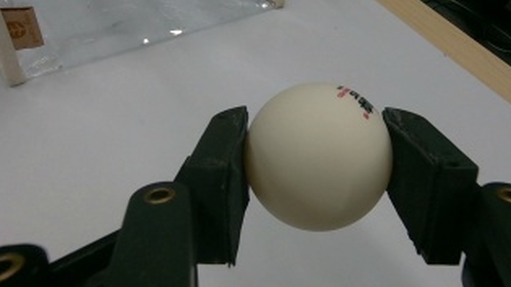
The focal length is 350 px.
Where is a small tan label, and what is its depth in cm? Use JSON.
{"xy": [17, 28], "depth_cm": 23.0}
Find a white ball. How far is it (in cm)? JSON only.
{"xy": [317, 156], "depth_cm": 8.1}
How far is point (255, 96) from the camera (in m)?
0.28
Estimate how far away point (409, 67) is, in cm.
34.5
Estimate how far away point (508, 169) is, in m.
0.28
